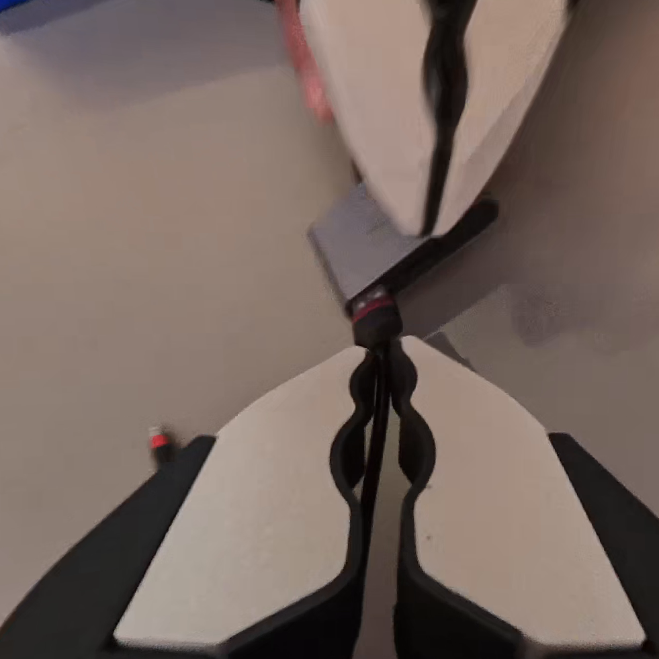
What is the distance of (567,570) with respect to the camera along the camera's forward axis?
2.56 inches

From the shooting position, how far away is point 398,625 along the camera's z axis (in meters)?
0.154

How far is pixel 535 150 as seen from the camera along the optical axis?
0.193 meters

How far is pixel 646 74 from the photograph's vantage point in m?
0.184

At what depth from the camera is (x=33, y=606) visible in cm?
6.7

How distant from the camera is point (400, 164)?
0.422ft

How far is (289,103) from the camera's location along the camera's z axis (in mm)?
262

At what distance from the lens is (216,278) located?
0.246m

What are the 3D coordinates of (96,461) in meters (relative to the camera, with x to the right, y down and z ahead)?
(-0.099, 0.060, 0.242)

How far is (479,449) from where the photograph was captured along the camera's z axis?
88 mm
